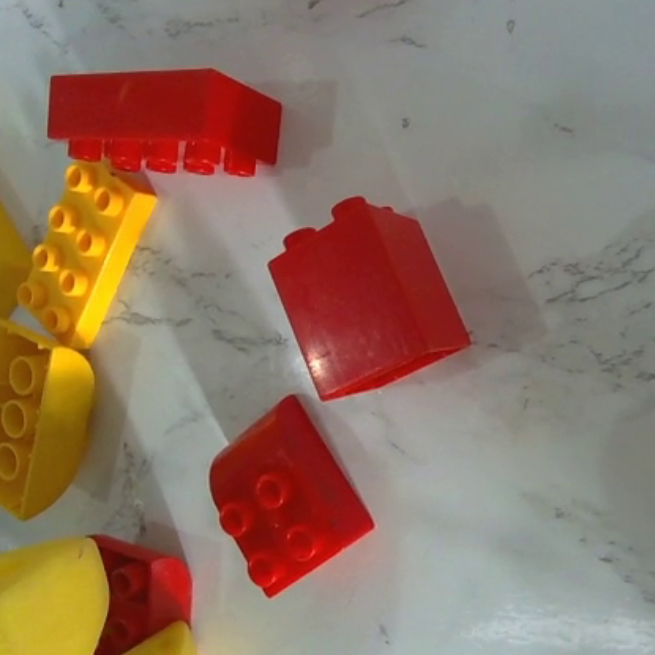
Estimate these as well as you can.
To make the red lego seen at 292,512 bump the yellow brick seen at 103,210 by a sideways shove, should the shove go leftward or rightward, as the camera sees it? leftward
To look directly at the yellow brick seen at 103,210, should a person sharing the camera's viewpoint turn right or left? left
